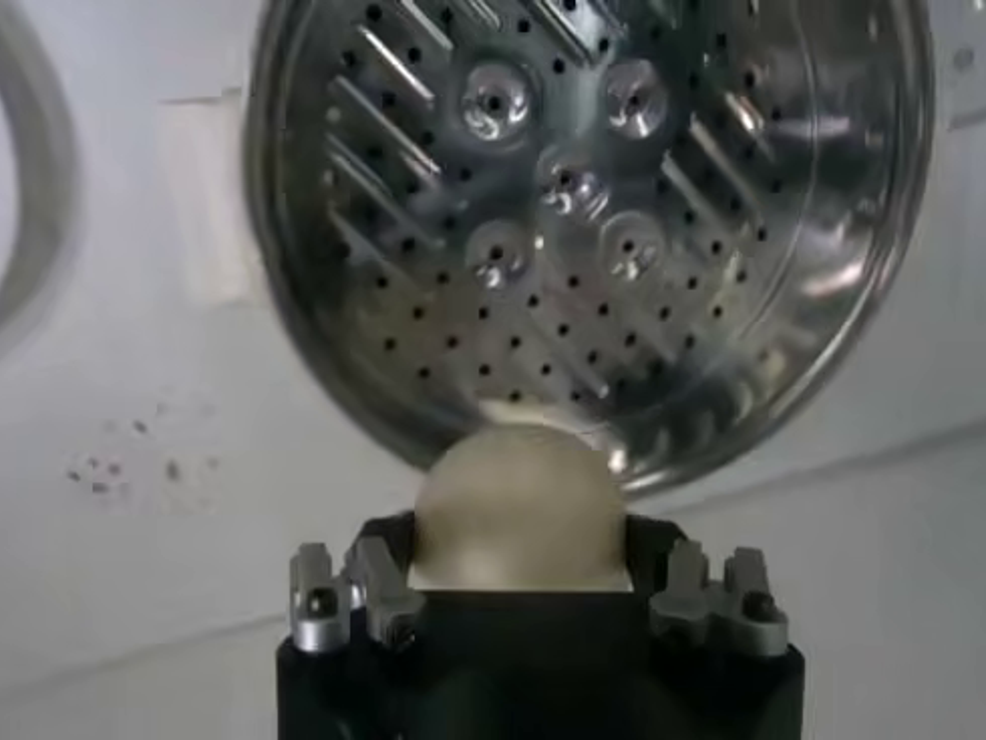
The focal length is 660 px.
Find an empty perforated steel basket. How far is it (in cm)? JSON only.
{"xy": [588, 200], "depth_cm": 33.9}
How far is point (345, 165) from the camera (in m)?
0.315
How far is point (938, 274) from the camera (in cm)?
56.3
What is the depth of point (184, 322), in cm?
46.8
